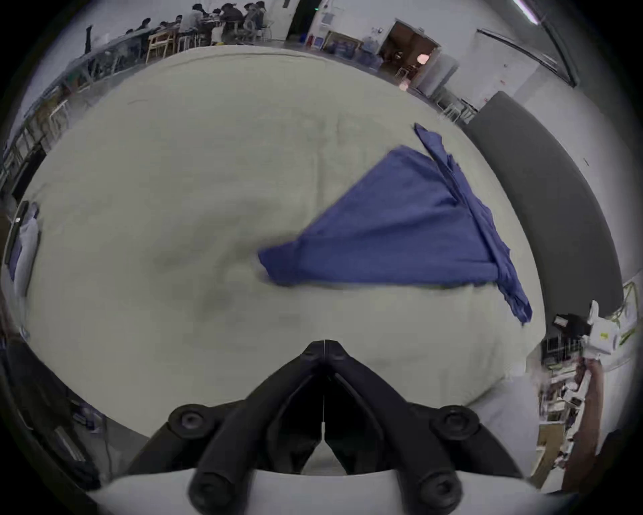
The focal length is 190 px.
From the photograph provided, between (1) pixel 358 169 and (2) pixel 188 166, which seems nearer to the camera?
(2) pixel 188 166

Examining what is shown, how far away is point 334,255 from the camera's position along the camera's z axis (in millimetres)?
200

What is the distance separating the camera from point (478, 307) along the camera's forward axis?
0.253 m

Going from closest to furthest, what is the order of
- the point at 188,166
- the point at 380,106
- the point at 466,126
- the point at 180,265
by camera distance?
the point at 180,265 < the point at 188,166 < the point at 380,106 < the point at 466,126

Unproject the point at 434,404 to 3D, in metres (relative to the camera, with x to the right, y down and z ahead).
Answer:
(0.145, 0.188, 0.169)

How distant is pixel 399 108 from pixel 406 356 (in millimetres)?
786

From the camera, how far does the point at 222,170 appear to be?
7.93 inches

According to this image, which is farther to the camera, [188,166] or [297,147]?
[297,147]

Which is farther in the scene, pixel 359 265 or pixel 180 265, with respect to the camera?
pixel 359 265

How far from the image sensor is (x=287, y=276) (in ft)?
0.581

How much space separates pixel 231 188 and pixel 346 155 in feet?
0.622

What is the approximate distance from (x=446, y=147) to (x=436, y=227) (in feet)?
1.658

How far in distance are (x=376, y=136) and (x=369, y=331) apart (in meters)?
0.384

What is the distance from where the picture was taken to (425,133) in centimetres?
44.2

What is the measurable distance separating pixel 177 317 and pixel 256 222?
0.121 m

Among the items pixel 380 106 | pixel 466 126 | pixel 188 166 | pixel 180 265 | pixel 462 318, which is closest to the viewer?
pixel 180 265

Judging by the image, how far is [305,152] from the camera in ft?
0.838

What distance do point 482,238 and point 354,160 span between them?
32.9 centimetres

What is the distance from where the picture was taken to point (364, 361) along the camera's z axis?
0.169 metres

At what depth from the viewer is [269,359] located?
0.145 metres

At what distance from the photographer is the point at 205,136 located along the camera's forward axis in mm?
215

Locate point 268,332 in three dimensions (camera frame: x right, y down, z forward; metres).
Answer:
(-0.046, 0.065, 0.154)

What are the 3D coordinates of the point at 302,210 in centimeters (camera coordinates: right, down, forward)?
(-2.2, -5.5, 21.4)
